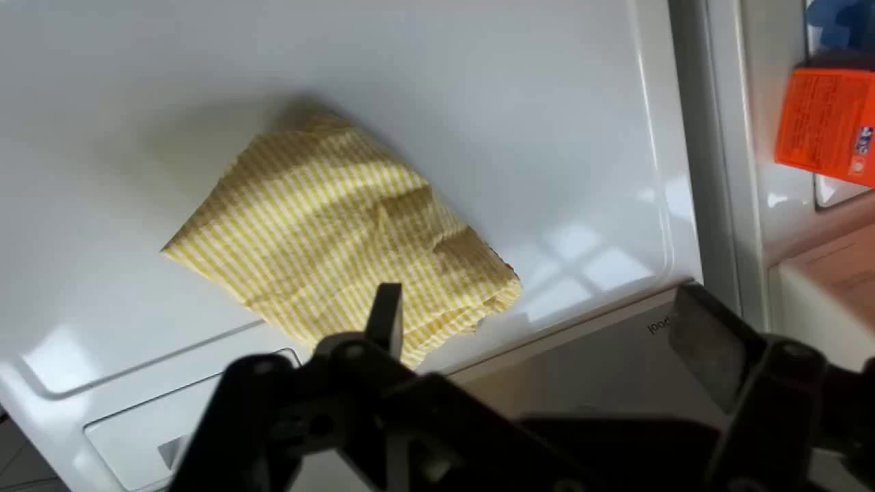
the yellow checked cloth located at (x=320, y=223) real width:
22.7 cm
